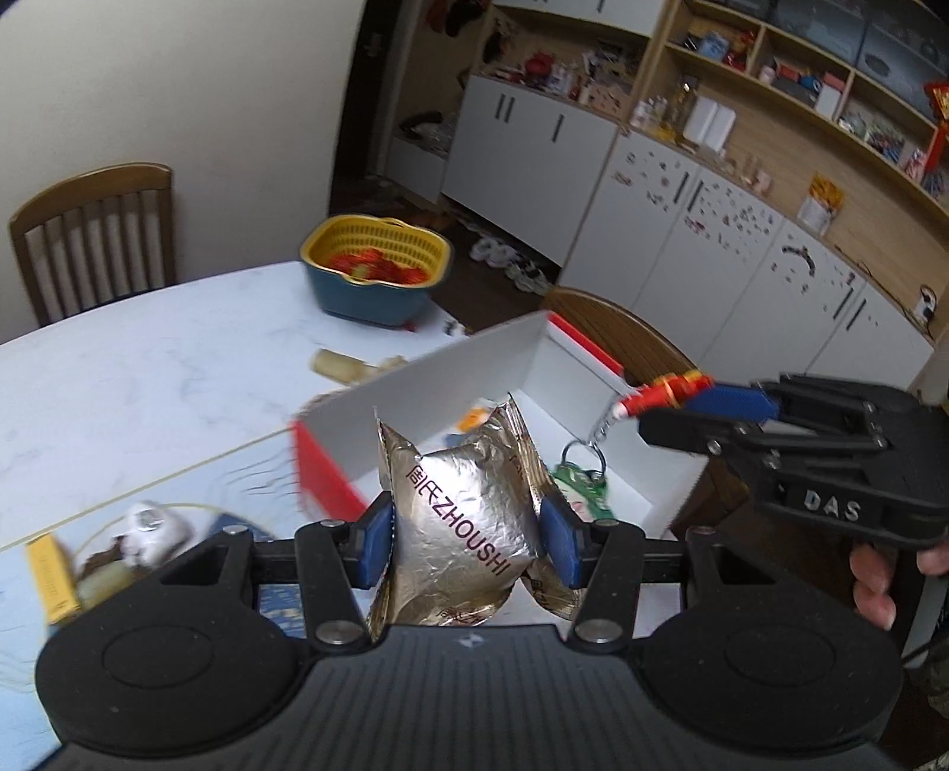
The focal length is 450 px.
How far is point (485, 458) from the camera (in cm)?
14.7
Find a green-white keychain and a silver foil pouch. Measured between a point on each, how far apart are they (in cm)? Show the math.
Green-white keychain: pixel (579, 481), depth: about 37.4 cm
Silver foil pouch: pixel (457, 522), depth: about 13.0 cm
Offset across the image: about 10.5 cm
Depth offset = 37.4 - 13.0 = 24.4 cm
Distance = sqrt(offset across the image^2 + depth offset^2) = sqrt(10.5^2 + 24.4^2) = 26.6 cm
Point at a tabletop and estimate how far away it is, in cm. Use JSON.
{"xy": [149, 368], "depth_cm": 38.7}
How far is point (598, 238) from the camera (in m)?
1.952
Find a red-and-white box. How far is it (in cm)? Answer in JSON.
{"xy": [475, 368], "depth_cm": 40.5}
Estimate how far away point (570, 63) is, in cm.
195.9
